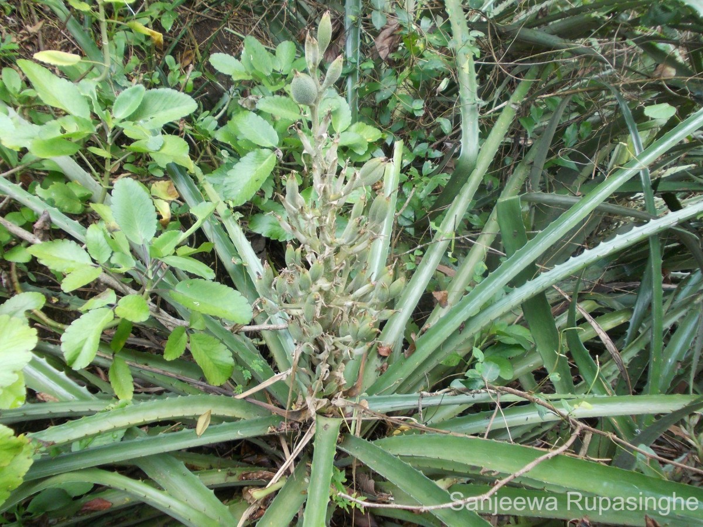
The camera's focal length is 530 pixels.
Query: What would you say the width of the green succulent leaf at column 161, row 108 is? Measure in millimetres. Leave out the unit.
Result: 50
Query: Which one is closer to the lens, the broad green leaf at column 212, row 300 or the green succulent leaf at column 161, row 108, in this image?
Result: broad green leaf
